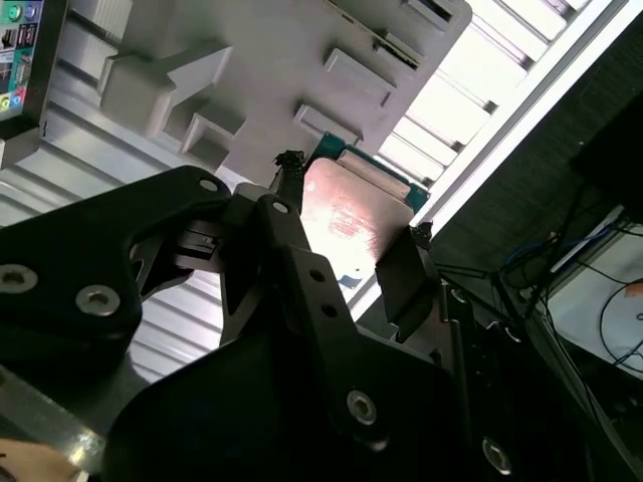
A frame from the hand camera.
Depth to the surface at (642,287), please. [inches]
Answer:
48.3 inches
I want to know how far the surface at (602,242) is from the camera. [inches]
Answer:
46.3 inches
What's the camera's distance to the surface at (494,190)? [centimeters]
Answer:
125.2 centimeters
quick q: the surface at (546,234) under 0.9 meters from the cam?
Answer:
no
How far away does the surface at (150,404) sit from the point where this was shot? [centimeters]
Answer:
5.6 centimeters
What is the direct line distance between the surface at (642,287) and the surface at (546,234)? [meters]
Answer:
0.316 meters
